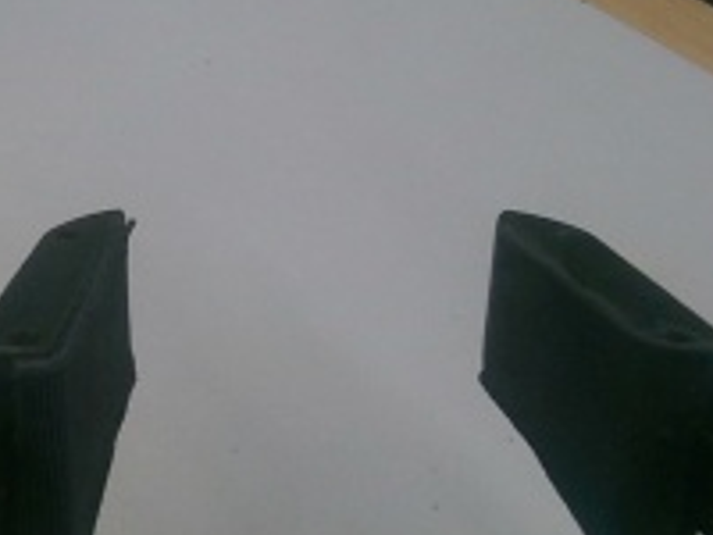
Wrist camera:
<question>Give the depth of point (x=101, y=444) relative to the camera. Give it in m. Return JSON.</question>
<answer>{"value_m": 0.079}</answer>
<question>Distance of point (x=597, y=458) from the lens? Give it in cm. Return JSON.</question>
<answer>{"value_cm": 8.3}</answer>
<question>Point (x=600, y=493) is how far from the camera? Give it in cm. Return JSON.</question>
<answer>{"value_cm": 8.3}</answer>
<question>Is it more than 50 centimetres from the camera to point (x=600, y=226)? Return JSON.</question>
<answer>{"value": false}</answer>
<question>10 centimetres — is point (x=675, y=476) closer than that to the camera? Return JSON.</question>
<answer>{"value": true}</answer>
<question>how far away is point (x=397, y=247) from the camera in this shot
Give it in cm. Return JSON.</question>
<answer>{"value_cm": 30.3}</answer>
